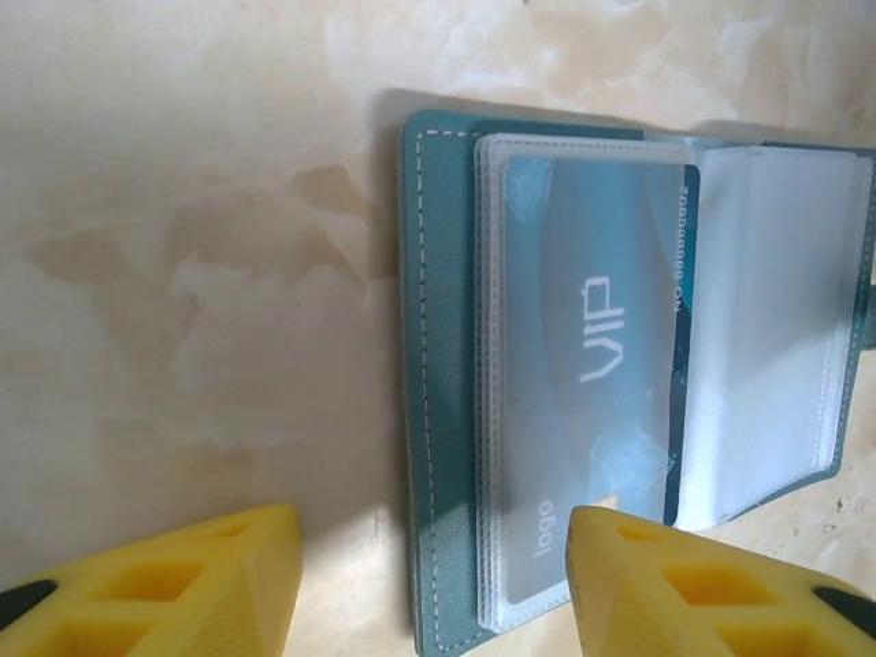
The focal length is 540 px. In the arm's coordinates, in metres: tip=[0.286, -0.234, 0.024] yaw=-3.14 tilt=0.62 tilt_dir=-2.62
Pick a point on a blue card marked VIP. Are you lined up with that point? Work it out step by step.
Blue card marked VIP: at (602, 342)
Going straight down, the gripper lands at: (419, 517)
Gap right in the picture ≈ 0.039 m
Gap up in the picture ≈ 0.030 m
Picture right, in the arm's axes = (cos(yaw), sin(yaw)) = (cos(-3.14), sin(-3.14)) = (-1.000, -0.002)
Picture up, in the arm's axes = (-sin(yaw), cos(yaw)) = (0.002, -1.000)
Move = gap right * picture right + gap up * picture up = 0.039 * (-1.000, -0.002) + 0.030 * (0.002, -1.000) = (-0.039, -0.030) m
Target = tip + move = (0.286, -0.234) + (-0.039, -0.030) = (0.247, -0.264) m
Distance to move = sqrt((-0.039)^2 + (-0.030)^2) = 0.049 m
Lined up (within 0.02 m)? 0.049 >= 0.02, so no
